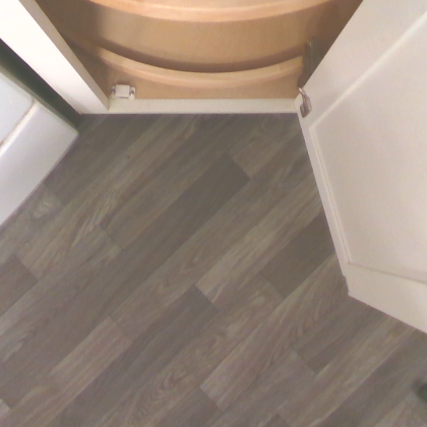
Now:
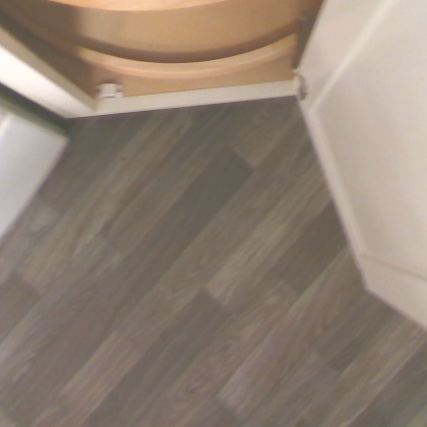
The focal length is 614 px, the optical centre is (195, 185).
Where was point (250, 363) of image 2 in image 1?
[232, 358]
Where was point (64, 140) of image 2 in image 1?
[75, 134]
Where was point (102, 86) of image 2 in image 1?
[116, 87]
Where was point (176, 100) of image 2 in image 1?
[185, 106]
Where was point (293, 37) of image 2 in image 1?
[300, 59]
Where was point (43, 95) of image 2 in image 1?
[67, 88]
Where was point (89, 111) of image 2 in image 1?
[103, 108]
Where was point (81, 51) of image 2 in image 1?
[102, 52]
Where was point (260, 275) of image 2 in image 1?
[248, 276]
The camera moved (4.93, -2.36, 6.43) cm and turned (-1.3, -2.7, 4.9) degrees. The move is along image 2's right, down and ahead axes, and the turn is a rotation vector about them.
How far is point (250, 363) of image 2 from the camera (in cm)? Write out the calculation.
Match in image 1: (232, 358)
Lens distortion: small
With the camera's turn undone = (232, 358) rotated by (1.3, 2.7, -4.9) degrees = (275, 339)
Disparity in x = 275 - 250 = 25 px
Pixels from centre = 275 - 195 = 80 px
Depth = (focal length * move right - pixels from centre * move ahead) / disparity = (614 * 4.93 - 80 * 6.43) / 25 = (3027.02 - 514.4) / 25 = 2512.62 / 25 = 100.5 cm
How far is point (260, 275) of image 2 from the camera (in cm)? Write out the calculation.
Match in image 1: (248, 276)
Lens distortion: small
With the camera's turn undone = (248, 276) rotated by (1.3, 2.7, -4.9) degrees = (284, 256)
Disparity in x = 284 - 260 = 24 px
Pixels from centre = 284 - 195 = 89 px
Depth = (focal length * move right - pixels from centre * move ahead) / disparity = (614 * 4.93 - 89 * 6.43) / 24 = (3027.02 - 572.27) / 24 = 2454.75 / 24 = 102.3 cm
